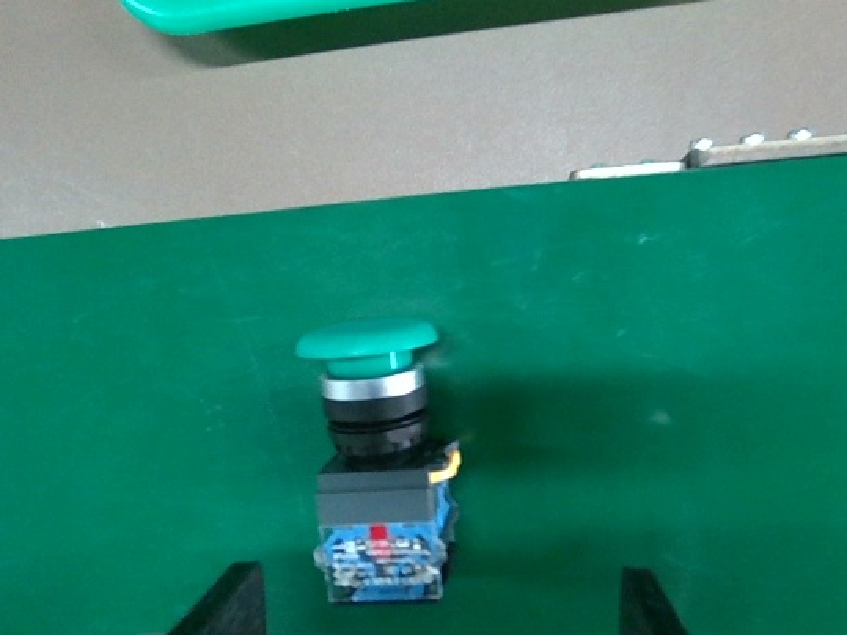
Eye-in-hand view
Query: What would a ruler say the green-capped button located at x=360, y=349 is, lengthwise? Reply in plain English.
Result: It's about 3.7 cm long.
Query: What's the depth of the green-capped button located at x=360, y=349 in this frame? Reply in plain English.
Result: I'd estimate 16.2 cm.
